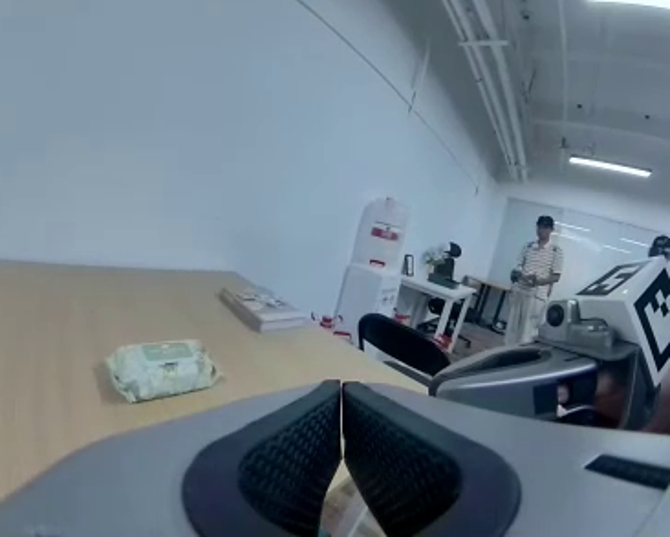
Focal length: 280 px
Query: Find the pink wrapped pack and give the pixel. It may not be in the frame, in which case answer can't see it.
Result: can't see it
Query: How far is the wipes pack from me, looking through this camera (feet)? It may not be in the frame, in which case answer can't see it.
Result: 1.3 ft
